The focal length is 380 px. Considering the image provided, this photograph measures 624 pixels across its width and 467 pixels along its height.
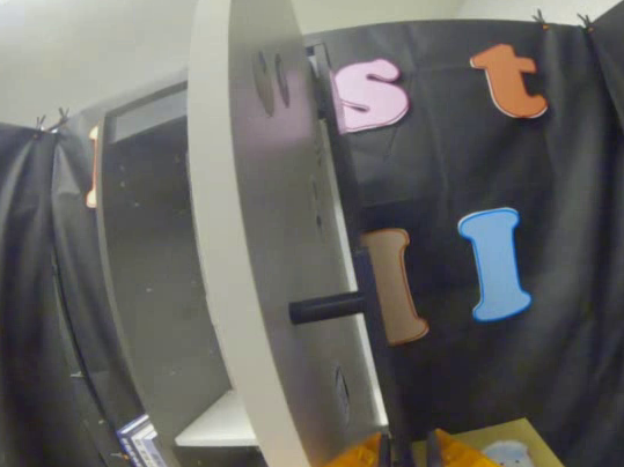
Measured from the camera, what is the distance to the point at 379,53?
257 millimetres

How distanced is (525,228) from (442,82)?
0.14 m

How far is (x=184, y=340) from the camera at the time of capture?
18.8cm

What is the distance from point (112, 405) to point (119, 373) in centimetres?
3.9

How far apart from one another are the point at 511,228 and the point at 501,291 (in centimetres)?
5.3

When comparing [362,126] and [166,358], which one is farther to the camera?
[362,126]

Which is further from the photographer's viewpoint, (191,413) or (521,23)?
(521,23)

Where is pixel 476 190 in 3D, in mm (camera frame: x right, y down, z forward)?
(111, -37, 244)

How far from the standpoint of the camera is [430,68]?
251 mm

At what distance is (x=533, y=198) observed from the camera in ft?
0.77

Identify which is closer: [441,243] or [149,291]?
[149,291]

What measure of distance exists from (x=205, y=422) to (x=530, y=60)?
1.174ft

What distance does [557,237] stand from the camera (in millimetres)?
231

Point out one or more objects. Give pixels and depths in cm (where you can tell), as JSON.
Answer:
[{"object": "dark handle", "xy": [328, 306]}, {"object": "pale shelf", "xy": [221, 424], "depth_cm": 16.2}, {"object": "cabinet door", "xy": [250, 206]}]

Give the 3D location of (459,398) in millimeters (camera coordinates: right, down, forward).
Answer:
(105, 140, 241)

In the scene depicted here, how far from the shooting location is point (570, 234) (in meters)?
0.23

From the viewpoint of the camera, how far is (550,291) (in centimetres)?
23.0

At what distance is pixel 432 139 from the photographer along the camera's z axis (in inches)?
9.83
